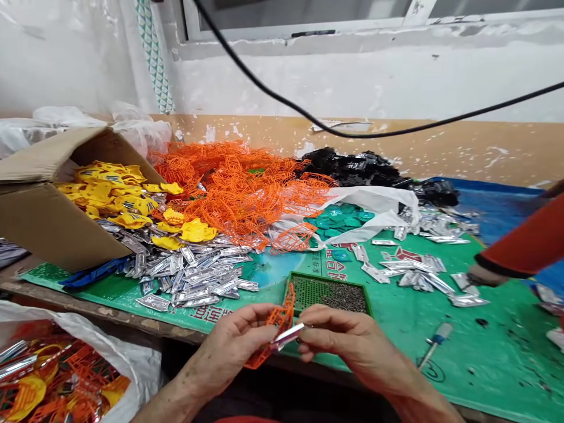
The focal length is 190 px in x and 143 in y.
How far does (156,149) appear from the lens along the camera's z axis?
0.599m

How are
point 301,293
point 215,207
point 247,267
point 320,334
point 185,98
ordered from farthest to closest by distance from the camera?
1. point 185,98
2. point 215,207
3. point 247,267
4. point 301,293
5. point 320,334

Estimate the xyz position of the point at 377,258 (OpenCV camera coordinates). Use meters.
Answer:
(0.216, 0.146, 0.484)

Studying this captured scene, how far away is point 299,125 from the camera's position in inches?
32.20

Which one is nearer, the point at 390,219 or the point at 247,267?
the point at 247,267

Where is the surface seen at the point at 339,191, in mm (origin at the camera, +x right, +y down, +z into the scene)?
(176, -82, 640)

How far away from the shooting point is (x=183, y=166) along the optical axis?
574mm

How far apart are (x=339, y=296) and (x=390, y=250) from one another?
0.808ft

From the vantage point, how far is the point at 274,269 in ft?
1.346

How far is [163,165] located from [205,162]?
15.1 cm

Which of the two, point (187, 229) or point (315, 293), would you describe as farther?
point (187, 229)

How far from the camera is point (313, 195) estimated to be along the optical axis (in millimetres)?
615

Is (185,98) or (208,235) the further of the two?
(185,98)

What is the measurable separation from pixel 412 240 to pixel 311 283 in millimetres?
351

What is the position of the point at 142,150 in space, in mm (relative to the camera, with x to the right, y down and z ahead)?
(-442, -260, 525)

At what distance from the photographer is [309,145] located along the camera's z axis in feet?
2.880

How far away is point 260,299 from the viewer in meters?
0.334

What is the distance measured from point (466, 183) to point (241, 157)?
993mm

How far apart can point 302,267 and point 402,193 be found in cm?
35.9

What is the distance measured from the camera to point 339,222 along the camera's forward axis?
573 millimetres

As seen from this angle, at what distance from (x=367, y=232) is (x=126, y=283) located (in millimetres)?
582

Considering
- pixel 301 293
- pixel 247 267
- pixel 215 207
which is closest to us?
pixel 301 293

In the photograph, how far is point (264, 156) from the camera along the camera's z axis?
78.9 centimetres
